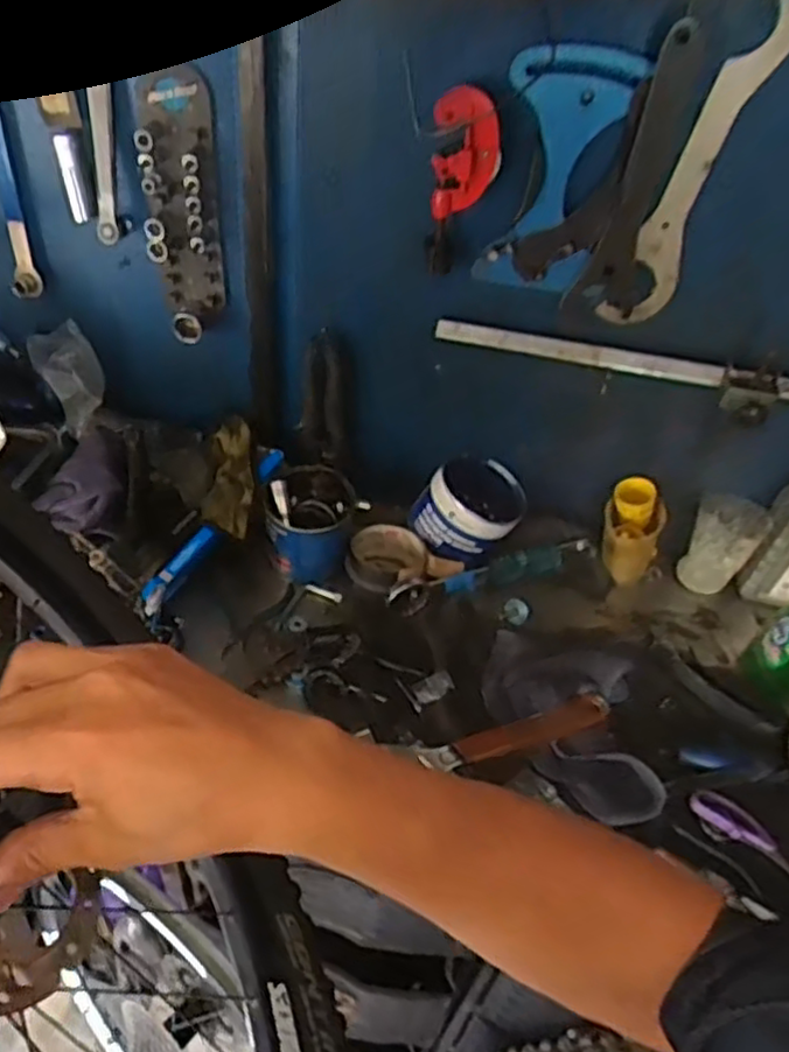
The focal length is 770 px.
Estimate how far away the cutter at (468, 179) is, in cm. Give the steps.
Edge pixels: (457, 85), (446, 273)
Real size across the line of sight ≈ 16.4 cm
Size in the image = sqrt((457 - 446)^2 + (273 - 85)^2) = 188 px
Depth = focal length * real size / size in the image = 770 * 16.4 / 188 = 67.2 cm
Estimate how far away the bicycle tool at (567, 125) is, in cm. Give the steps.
Edge pixels: (585, 42), (539, 289)
Real size across the line of sight ≈ 21.6 cm
Size in the image = sqrt((585 - 539)^2 + (289 - 42)^2) = 251 px
Depth = focal length * real size / size in the image = 770 * 21.6 / 251 = 66.3 cm
